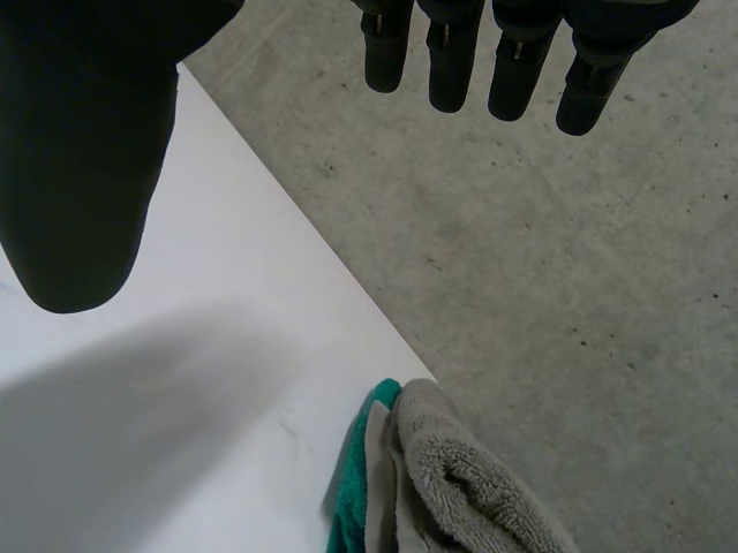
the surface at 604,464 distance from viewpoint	68.7 cm
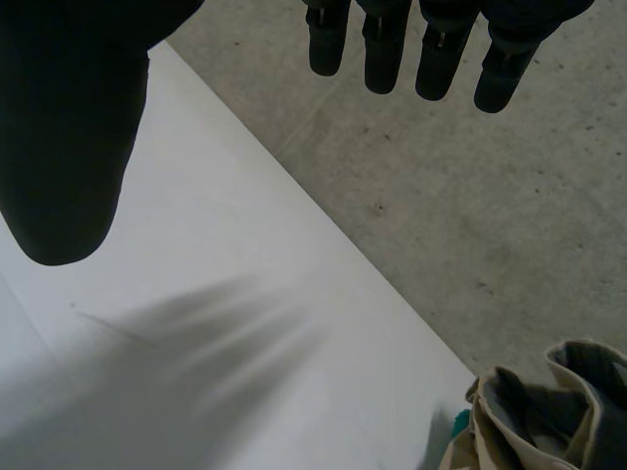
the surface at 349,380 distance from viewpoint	34.4 cm
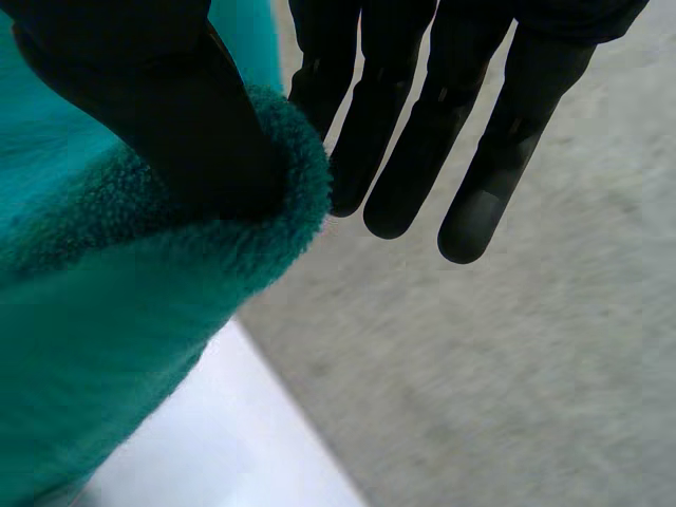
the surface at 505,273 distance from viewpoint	60.7 cm
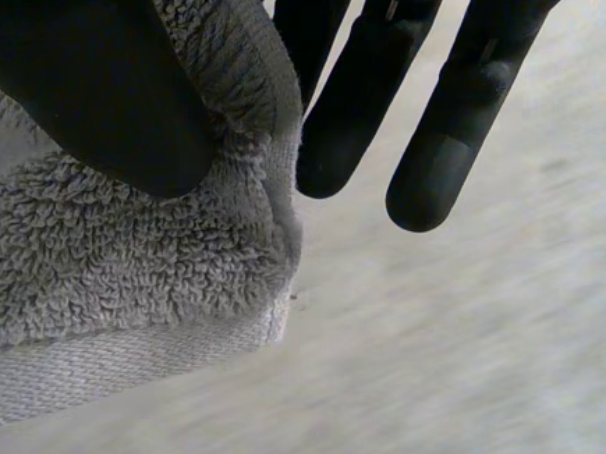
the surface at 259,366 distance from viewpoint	55.2 cm
